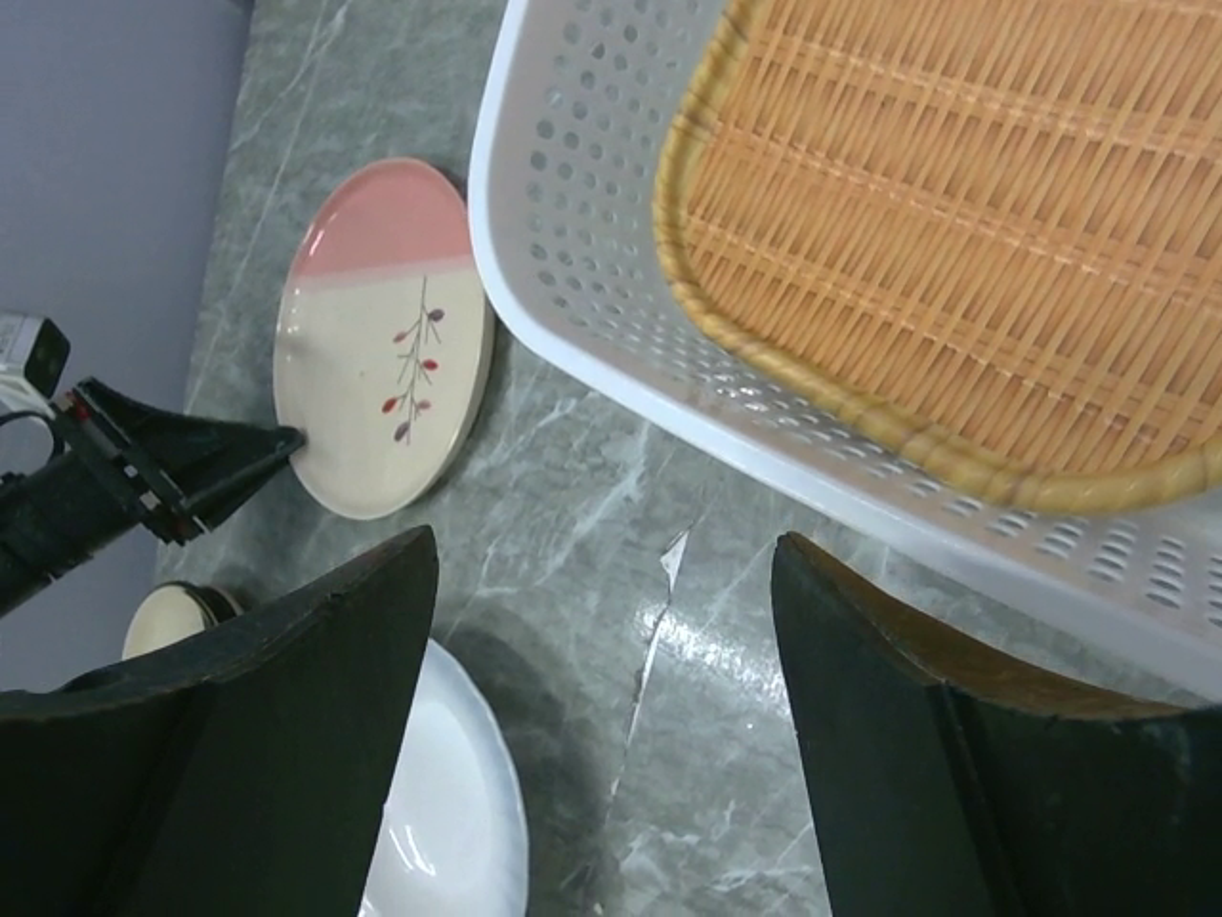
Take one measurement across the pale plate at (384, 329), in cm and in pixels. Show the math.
True span: about 20.8 cm
Opposite edges: (382, 161), (382, 514)
Span in pixels = 514 - 161 = 353 px
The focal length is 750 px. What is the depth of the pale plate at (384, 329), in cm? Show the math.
Depth = focal length * true span / span in pixels = 750 * 20.8 / 353 = 44.2 cm
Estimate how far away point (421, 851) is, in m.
0.394
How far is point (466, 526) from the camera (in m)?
0.397
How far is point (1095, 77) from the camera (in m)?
0.204
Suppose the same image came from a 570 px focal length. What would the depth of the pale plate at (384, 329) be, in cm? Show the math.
Depth = focal length * true span / span in pixels = 570 * 20.8 / 353 = 33.6 cm
